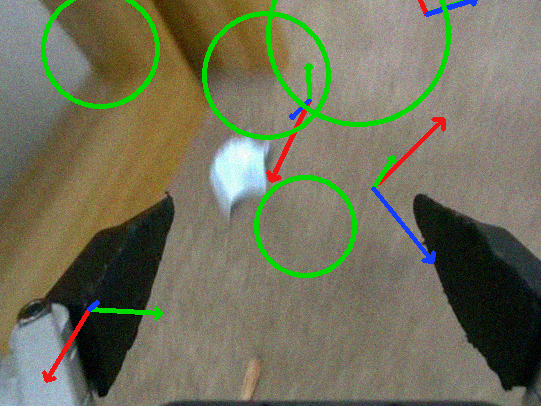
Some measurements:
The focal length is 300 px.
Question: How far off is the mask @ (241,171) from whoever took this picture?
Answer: 49.3cm or so.

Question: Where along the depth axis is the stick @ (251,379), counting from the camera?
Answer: Around 35.1cm.

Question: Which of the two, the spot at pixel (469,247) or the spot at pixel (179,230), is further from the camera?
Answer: The spot at pixel (179,230) is further away.

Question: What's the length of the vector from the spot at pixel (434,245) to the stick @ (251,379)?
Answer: About 29.4cm apart.

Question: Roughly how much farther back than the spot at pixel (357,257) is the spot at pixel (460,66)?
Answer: Estimated 5.7cm.

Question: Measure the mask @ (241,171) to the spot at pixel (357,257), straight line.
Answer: I'd say 22.2cm.

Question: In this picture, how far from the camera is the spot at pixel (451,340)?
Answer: The spot at pixel (451,340) sits about 28.7cm away.

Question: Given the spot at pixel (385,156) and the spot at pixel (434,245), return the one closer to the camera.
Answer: That's the spot at pixel (434,245).

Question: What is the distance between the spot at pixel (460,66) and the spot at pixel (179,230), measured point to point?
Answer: They're about 48.4cm apart.

